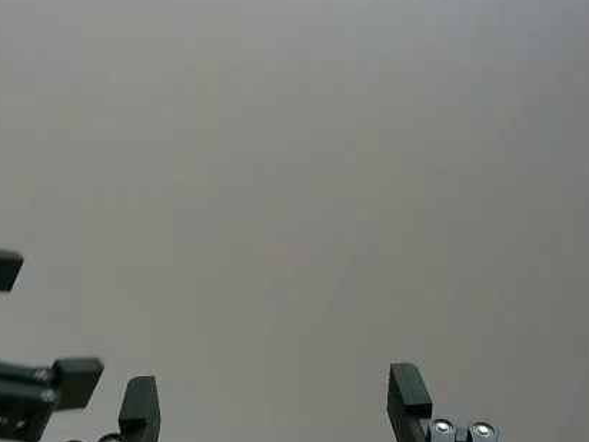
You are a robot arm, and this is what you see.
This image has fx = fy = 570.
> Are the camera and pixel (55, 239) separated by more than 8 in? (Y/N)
Y
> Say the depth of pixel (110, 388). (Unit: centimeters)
From the viewpoint of this photo, pixel (110, 388) is 40.9 cm away.
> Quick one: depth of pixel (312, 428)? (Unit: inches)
The distance between the lens and pixel (312, 428) is 15.4 in.
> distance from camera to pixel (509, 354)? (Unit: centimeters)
The camera is separated from pixel (509, 354) by 37.8 cm.
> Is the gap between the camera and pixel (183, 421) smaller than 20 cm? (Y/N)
N
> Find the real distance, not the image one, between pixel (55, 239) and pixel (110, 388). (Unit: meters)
Pixel (110, 388) lies at a distance from pixel (55, 239) of about 0.120 m.
